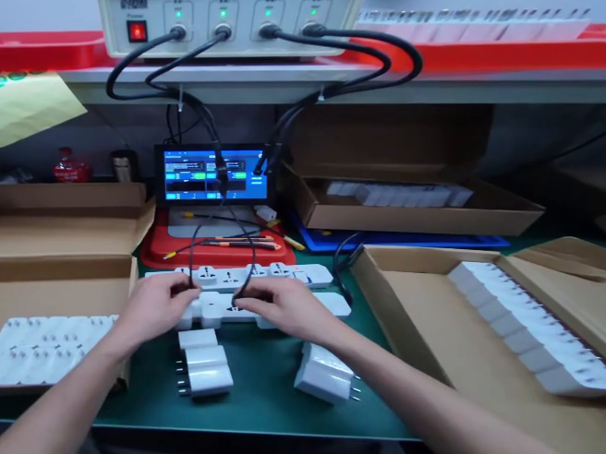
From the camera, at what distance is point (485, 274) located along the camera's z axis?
75.1 centimetres

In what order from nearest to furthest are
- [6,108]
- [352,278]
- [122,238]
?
[6,108] < [122,238] < [352,278]

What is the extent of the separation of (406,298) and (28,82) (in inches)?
34.66

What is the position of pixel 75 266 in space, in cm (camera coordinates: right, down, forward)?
(-45.3, 11.9, 50.5)

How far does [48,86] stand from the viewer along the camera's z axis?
0.877 ft

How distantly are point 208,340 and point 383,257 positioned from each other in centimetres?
40.8

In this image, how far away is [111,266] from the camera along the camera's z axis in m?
0.539

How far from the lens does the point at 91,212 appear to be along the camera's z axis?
0.586m

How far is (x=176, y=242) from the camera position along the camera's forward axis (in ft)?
2.030

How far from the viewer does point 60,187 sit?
0.589 m

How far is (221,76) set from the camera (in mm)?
359

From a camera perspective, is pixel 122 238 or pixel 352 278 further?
pixel 352 278

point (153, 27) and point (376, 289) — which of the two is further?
point (376, 289)

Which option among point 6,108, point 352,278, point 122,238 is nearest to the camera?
point 6,108

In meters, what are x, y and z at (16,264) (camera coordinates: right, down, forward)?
(-0.564, 0.116, 0.451)

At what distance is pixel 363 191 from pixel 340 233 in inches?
6.44

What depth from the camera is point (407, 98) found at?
0.455 metres

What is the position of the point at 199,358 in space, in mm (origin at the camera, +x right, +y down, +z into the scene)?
(-144, 251, 424)

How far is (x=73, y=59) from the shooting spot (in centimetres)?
28.4

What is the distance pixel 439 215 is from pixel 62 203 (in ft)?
2.782

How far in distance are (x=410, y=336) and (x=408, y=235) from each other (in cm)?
34.0

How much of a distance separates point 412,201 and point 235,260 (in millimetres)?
519
